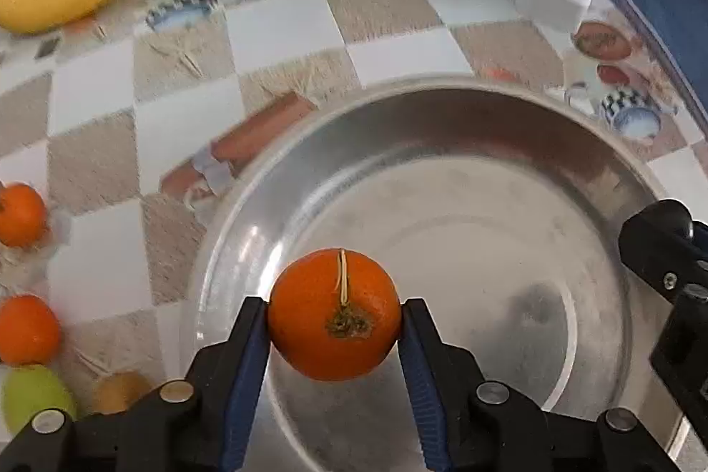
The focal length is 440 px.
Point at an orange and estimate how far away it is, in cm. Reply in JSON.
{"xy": [330, 340], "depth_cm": 9.9}
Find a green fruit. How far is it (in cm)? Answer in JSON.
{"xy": [33, 388], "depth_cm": 14.9}
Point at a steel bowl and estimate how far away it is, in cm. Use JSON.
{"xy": [490, 197], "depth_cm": 20.9}
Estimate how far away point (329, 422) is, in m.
0.173
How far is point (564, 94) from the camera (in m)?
0.233
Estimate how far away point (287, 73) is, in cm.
24.8
